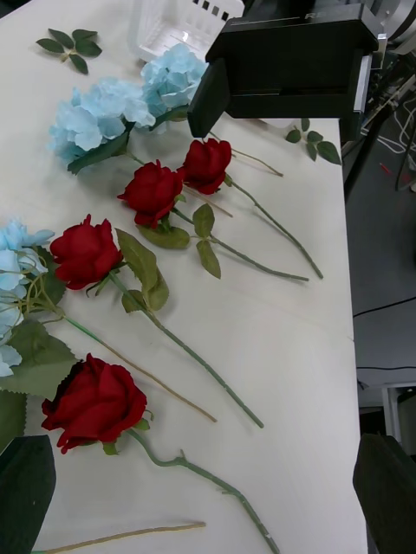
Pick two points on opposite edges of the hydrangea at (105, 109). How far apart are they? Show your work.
Physical size ~ 13.4 cm
Edges: (51, 134), (142, 94)
Apparent size = sqrt((142 - 51)**2 + (134 - 94)**2) = 99 px
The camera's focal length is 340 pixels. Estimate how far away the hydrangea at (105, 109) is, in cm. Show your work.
Depth = focal length * physical size / apparent size = 340 * 13.4 / 99 = 46.0 cm
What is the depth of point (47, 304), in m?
0.335
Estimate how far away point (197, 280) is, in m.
0.460
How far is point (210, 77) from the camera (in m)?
0.231
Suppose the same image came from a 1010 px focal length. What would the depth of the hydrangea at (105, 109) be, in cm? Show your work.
Depth = focal length * physical size / apparent size = 1010 * 13.4 / 99 = 136.7 cm
